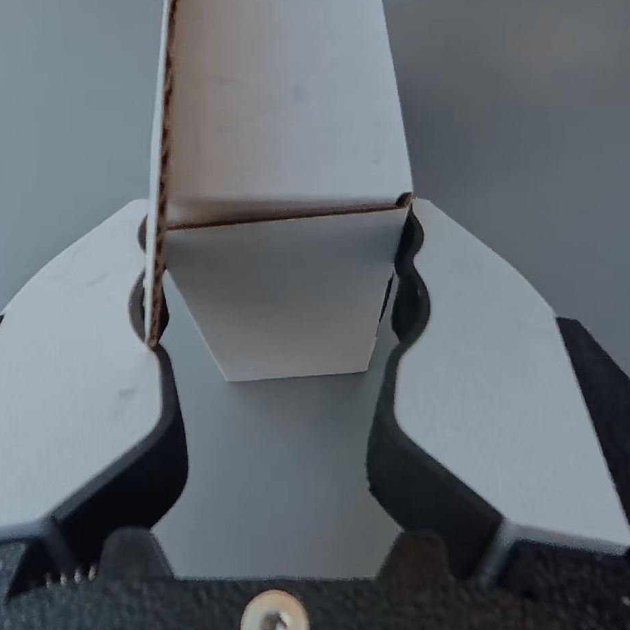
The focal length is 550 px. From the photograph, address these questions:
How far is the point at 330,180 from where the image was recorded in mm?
107

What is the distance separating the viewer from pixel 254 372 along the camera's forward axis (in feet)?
0.63

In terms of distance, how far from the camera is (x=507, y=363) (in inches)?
3.35

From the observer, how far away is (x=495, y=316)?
9.3cm

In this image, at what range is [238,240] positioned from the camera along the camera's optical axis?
11.2 centimetres

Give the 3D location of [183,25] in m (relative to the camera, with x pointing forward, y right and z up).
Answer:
(0.120, -0.031, 0.069)

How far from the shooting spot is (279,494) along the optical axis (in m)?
0.19

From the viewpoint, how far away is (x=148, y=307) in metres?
0.09

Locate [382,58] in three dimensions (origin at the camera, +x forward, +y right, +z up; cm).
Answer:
(11.9, 1.5, 5.9)

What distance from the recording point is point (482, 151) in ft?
0.79

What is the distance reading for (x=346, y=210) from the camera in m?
0.11

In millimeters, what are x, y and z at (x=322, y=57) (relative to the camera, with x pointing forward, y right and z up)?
(118, 1, 59)
